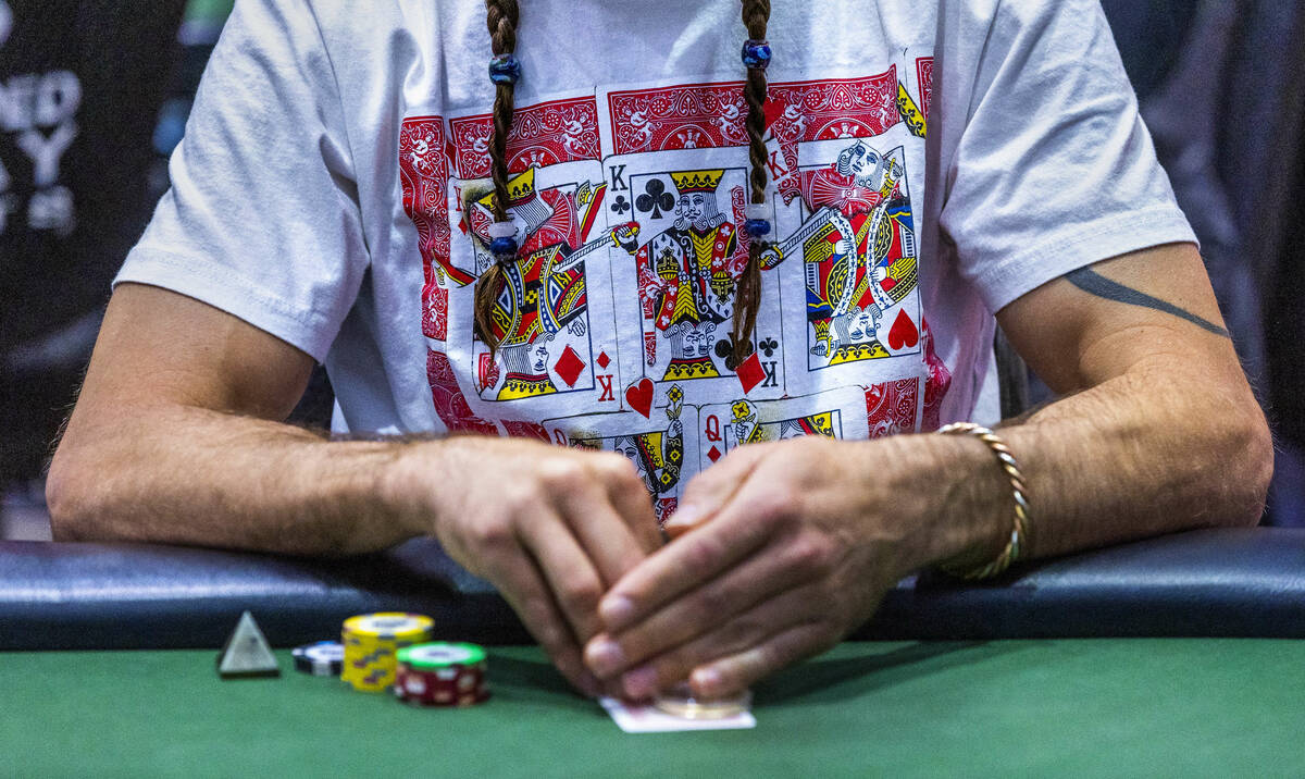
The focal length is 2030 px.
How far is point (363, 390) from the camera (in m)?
1.44
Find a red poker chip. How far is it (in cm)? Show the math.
Pixel: (442, 685)
Edges: (394, 685), (487, 687)
Apparent size = √((487 − 394)² + (687 − 685)²) = 93 px
Physical size ≈ 3.9 cm
Distance from the camera = focal length × physical size ÷ apparent size = 2030 × 3.9 ÷ 93 = 85.1 cm
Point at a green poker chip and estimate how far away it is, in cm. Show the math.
Pixel: (442, 655)
Edges: (398, 658), (484, 654)
Apparent size = √((484 − 398)² + (658 − 654)²) = 86 px
Physical size ≈ 3.7 cm
Distance from the camera = focal length × physical size ÷ apparent size = 2030 × 3.7 ÷ 86 = 87.3 cm
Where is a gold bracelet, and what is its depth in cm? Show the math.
Pixel: (1019, 503)
Edges: (990, 430), (1001, 571)
Apparent size = √((1001 − 990)² + (571 − 430)²) = 141 px
Physical size ≈ 7.3 cm
Distance from the camera = focal length × physical size ÷ apparent size = 2030 × 7.3 ÷ 141 = 105.1 cm
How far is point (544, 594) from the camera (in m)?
0.92
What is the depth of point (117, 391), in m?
1.25
